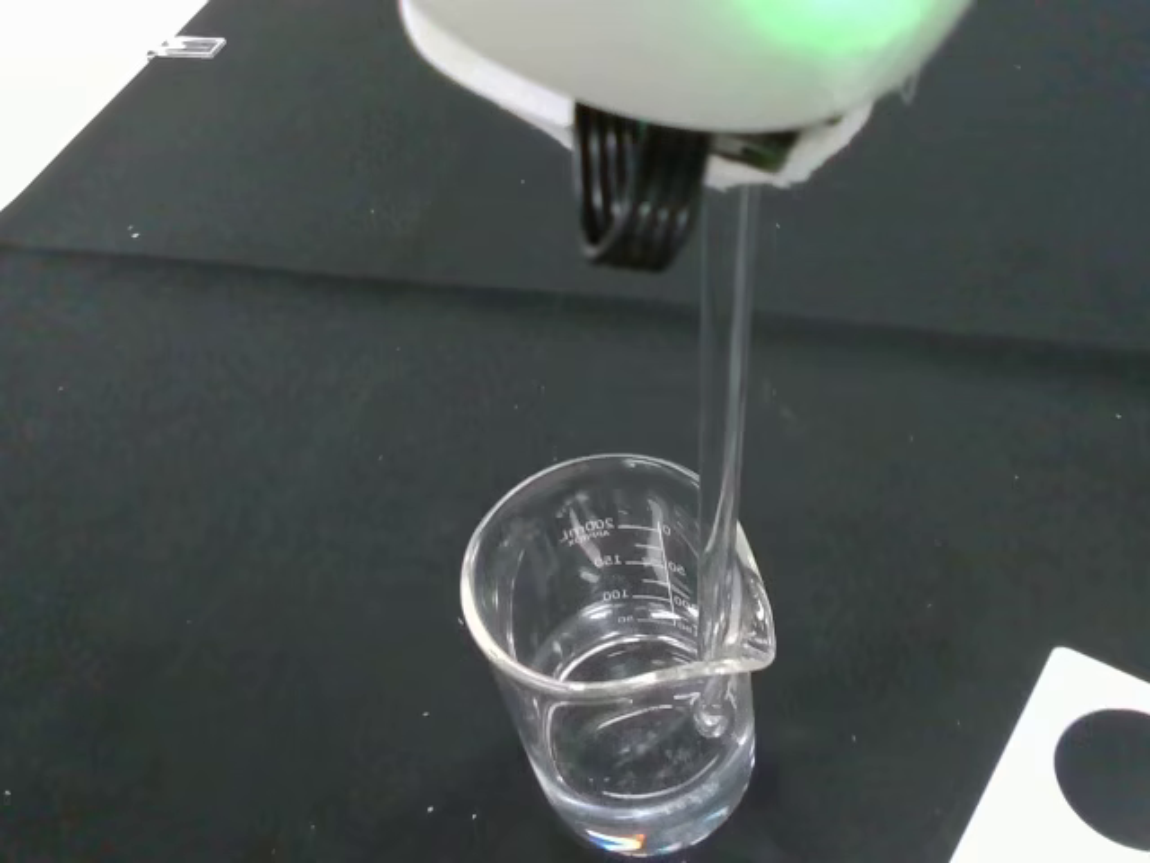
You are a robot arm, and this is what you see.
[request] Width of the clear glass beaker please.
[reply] Approx. 68 mm
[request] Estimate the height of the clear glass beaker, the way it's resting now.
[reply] Approx. 96 mm
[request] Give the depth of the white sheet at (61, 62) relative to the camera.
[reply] Approx. 665 mm
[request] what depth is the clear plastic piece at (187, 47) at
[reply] Approx. 657 mm
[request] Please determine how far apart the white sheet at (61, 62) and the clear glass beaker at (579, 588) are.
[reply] Approx. 544 mm
